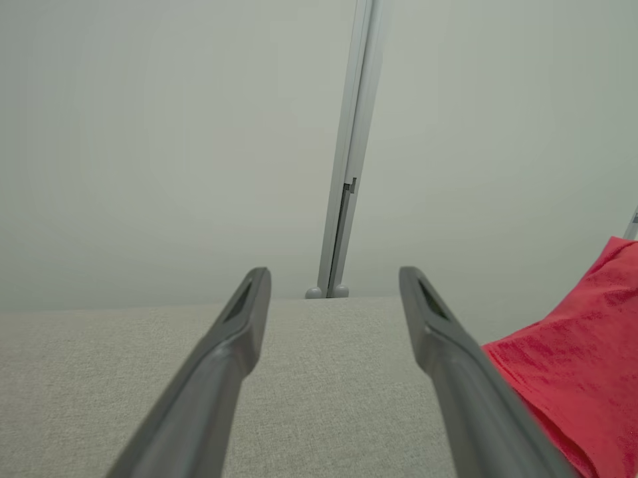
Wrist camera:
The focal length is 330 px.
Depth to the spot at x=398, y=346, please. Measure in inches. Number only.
13.6
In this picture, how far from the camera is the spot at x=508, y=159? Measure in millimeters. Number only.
780
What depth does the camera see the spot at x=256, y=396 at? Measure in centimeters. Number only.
26.2
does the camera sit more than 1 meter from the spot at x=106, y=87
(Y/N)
N
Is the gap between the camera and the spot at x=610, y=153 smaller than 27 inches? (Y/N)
N
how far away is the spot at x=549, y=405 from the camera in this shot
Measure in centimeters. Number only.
23.7
